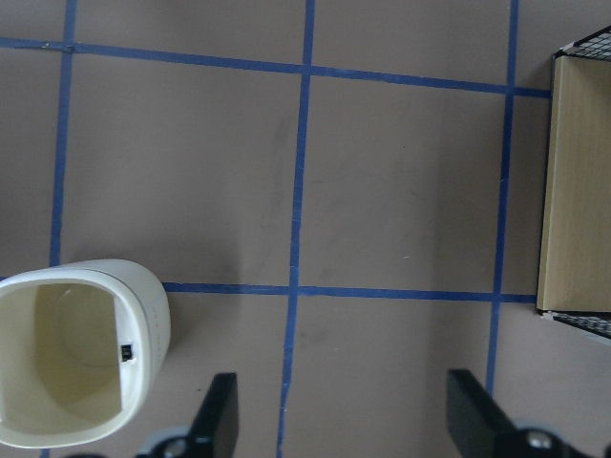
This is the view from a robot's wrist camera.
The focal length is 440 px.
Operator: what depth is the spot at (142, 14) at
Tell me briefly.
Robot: The distance between the lens and the spot at (142, 14) is 445 mm.
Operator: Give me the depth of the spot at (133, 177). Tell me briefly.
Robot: The z-distance from the camera to the spot at (133, 177) is 450 mm.
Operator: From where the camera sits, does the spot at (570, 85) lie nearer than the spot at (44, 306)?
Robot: No
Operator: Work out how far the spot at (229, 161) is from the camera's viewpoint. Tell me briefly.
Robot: Seen from the camera, the spot at (229, 161) lies at a depth of 462 mm.
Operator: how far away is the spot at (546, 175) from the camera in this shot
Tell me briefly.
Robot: Measured from the camera, the spot at (546, 175) is 508 mm away.
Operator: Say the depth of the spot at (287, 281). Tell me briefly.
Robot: From the viewpoint of this photo, the spot at (287, 281) is 476 mm away.
